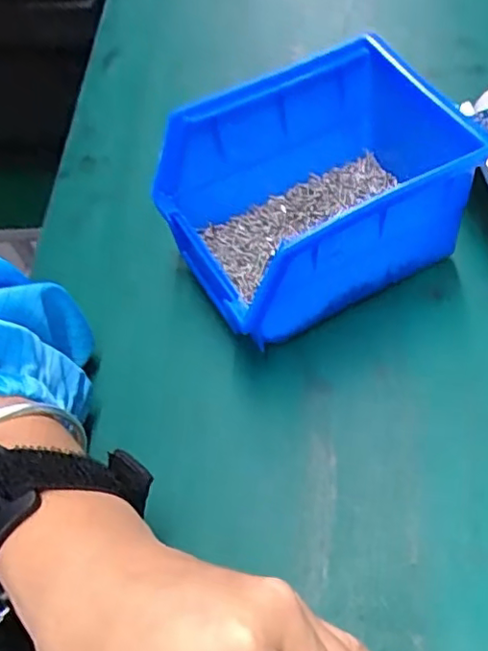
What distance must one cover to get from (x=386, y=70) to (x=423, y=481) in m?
0.216

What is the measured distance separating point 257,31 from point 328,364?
34.9 centimetres

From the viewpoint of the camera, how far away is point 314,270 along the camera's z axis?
28.3 cm

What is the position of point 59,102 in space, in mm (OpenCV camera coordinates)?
(-175, -211, 691)

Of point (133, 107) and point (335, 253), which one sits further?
point (133, 107)

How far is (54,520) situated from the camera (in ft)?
0.651

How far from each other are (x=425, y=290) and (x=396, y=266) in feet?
0.091

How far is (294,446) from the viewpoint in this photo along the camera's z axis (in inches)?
11.21

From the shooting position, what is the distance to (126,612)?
15.9 centimetres

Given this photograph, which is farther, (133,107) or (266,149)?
(133,107)

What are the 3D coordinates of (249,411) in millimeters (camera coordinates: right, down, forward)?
(3, 45, 309)

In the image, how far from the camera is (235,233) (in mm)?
353

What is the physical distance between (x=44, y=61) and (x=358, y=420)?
0.540 metres

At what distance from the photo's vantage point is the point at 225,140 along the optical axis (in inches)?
13.23

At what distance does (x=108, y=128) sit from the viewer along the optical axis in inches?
17.83

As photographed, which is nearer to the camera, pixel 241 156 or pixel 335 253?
pixel 335 253

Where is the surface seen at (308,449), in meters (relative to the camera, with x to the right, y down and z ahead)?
(0.031, 0.060, 0.280)

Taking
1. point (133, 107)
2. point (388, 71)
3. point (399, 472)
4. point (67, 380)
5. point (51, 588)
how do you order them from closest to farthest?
point (51, 588)
point (399, 472)
point (67, 380)
point (388, 71)
point (133, 107)

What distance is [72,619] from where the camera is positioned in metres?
0.167

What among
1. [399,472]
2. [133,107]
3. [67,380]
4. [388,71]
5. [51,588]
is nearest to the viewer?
[51,588]

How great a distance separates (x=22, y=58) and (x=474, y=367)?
1.862ft

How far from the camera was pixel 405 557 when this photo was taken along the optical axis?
0.234 m

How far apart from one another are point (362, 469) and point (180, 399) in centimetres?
10.8
